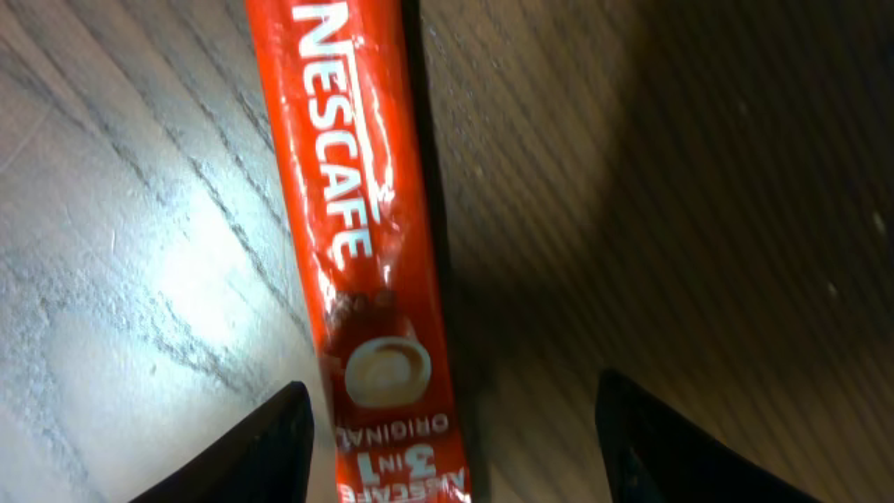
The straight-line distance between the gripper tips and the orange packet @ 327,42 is 7.6 cm.
